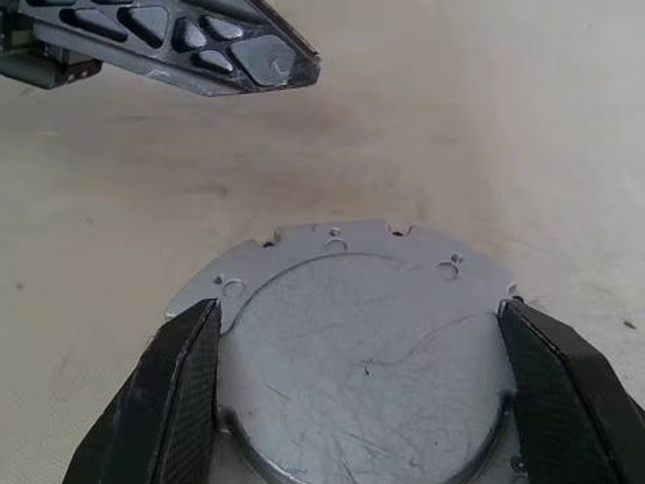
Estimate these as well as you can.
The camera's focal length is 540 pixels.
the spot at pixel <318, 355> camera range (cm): 10
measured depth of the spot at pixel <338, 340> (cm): 10
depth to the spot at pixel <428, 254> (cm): 12
